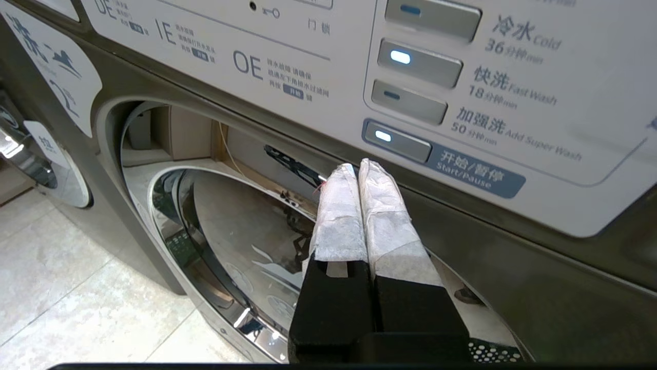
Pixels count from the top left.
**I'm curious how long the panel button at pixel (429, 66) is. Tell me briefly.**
About 2.8 centimeters.

